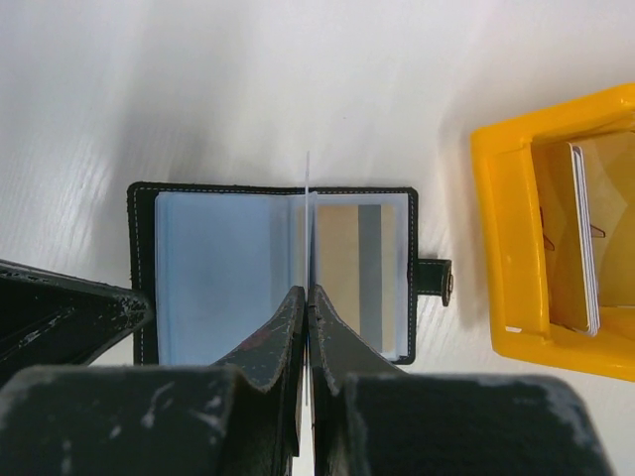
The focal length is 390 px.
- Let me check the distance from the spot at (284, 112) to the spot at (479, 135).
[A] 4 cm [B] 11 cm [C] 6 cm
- B
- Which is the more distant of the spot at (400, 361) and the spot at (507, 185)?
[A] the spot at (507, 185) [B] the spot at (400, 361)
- B
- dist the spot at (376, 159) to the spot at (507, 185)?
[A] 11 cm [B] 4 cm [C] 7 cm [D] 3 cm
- C
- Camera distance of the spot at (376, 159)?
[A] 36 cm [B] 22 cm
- B
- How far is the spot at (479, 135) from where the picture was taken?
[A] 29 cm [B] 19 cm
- B
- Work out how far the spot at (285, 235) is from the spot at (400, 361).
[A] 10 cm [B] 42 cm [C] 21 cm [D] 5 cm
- A
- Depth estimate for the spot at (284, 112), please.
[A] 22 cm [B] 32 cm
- A
